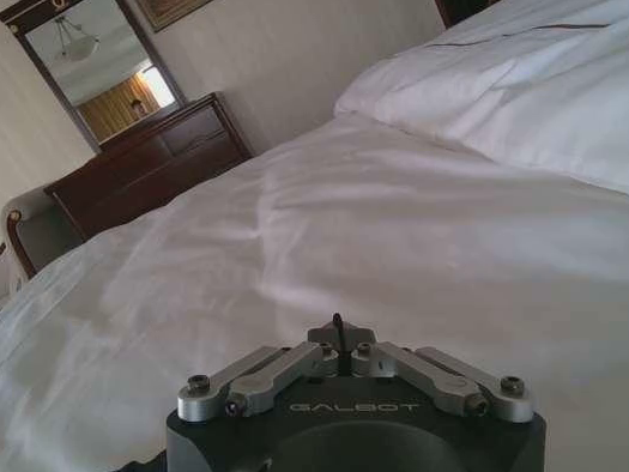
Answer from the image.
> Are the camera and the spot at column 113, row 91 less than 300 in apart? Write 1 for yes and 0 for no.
1
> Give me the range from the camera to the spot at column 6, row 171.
About 3173 mm.
